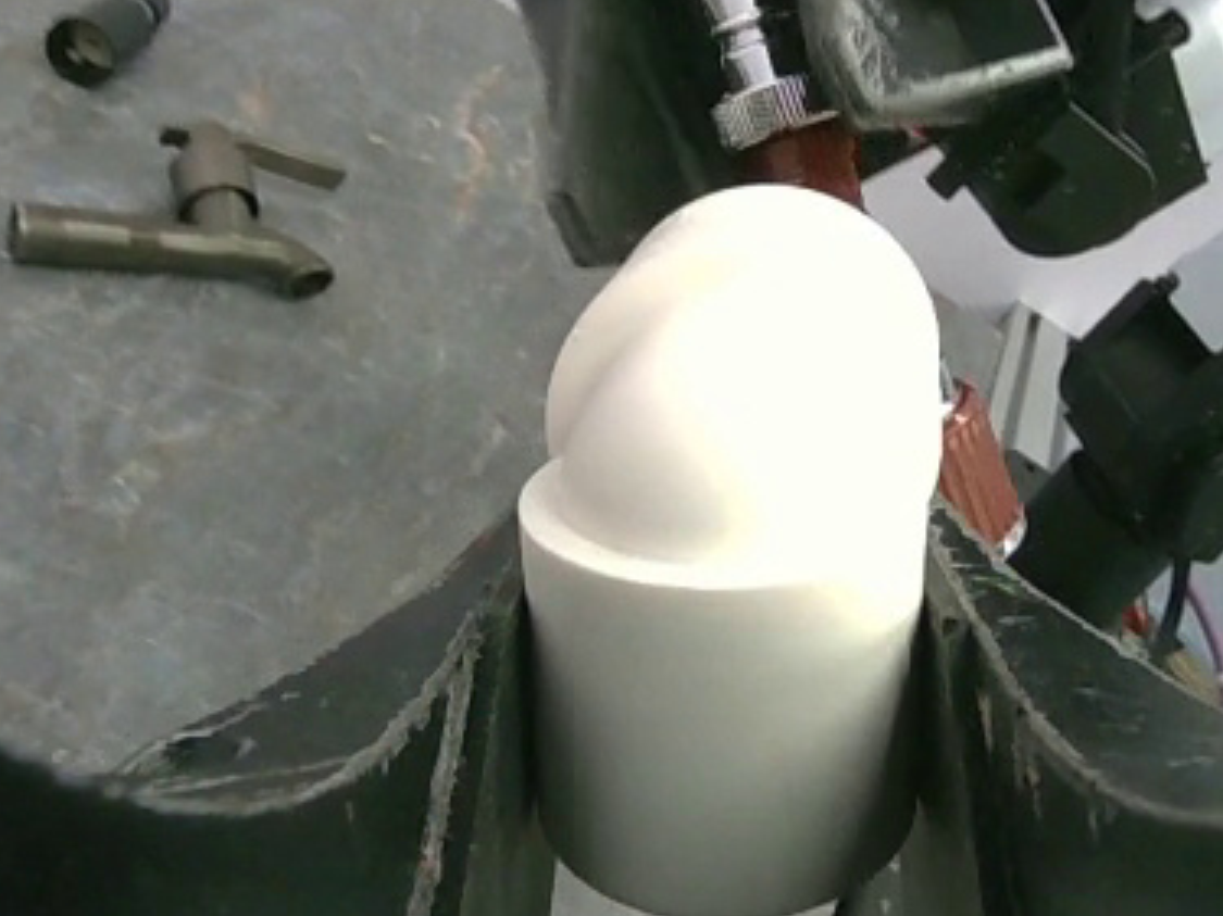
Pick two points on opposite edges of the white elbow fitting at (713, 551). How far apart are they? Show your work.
Actual size ≈ 3.2 cm
Opposite edges: (523, 536), (920, 568)
Apparent size = √((920 − 523)² + (568 − 536)²) = 398 px
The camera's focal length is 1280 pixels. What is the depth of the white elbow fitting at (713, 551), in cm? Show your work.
Depth = focal length × actual size ÷ apparent size = 1280 × 3.2 ÷ 398 = 10.3 cm
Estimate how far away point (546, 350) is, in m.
0.536
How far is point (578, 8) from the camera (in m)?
0.232
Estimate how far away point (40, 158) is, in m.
0.468
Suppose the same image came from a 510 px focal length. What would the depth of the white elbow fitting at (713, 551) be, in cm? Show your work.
Depth = focal length × actual size ÷ apparent size = 510 × 3.2 ÷ 398 = 4.1 cm
